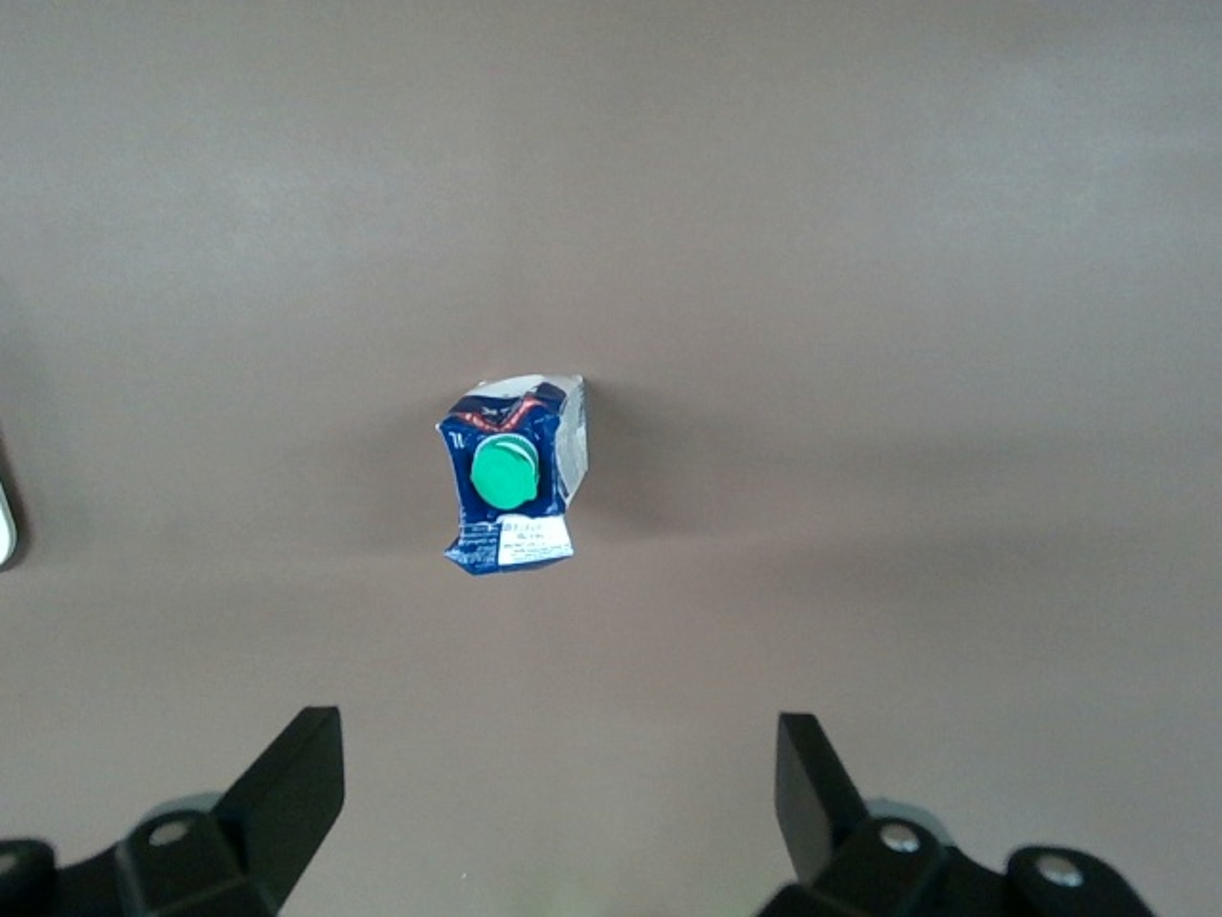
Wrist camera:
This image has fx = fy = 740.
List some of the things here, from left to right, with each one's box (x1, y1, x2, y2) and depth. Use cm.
1. white plastic object: [0, 485, 17, 565], 54.4 cm
2. blue milk carton: [437, 374, 588, 575], 34.5 cm

